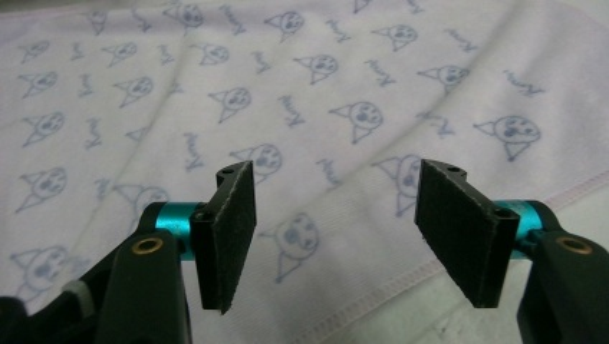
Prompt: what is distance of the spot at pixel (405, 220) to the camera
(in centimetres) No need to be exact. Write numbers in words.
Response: fourteen centimetres

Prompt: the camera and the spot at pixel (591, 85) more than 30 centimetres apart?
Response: no

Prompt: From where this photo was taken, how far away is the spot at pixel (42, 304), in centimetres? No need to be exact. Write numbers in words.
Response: twelve centimetres

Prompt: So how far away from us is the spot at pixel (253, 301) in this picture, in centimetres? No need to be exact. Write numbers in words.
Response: twelve centimetres

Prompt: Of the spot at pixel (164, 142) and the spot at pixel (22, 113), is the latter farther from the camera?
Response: yes

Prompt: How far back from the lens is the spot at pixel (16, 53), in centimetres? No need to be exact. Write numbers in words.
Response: twenty-six centimetres

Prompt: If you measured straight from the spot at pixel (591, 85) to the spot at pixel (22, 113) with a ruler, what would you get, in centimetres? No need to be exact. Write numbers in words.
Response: thirty-five centimetres

